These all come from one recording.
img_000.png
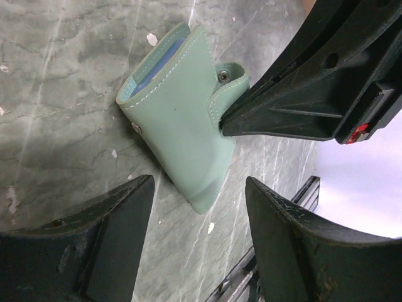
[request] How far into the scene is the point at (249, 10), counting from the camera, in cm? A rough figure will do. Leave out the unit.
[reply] 22
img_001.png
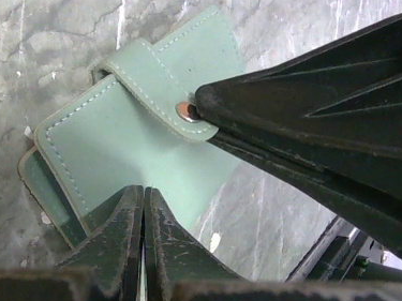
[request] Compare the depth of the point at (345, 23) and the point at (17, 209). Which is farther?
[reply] point at (345, 23)
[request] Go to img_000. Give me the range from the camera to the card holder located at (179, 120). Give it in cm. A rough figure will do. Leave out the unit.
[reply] 13
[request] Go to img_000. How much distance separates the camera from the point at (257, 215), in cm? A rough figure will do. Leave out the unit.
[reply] 12
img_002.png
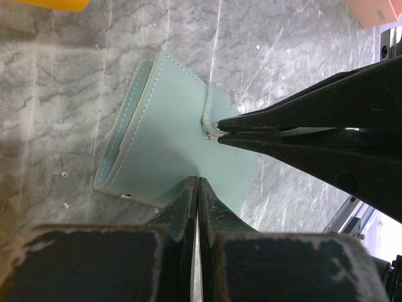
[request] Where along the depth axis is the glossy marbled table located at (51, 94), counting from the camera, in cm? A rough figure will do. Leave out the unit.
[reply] 11
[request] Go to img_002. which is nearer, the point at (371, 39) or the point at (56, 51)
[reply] point at (56, 51)
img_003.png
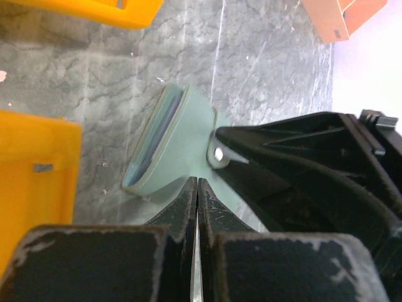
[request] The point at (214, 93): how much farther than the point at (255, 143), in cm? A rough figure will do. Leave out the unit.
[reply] 4
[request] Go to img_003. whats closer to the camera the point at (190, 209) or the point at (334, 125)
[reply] point at (190, 209)
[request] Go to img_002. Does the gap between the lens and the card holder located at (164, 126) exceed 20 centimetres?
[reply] No.
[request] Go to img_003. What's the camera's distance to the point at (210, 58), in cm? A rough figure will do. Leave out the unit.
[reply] 19
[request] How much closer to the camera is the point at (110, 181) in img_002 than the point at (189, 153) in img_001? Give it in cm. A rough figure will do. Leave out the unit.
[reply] 6
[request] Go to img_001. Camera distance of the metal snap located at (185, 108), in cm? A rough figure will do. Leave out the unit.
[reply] 14
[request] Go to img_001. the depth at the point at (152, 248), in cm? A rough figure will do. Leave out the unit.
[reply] 9
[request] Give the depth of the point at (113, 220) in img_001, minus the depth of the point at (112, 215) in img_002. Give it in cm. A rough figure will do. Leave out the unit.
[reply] -3
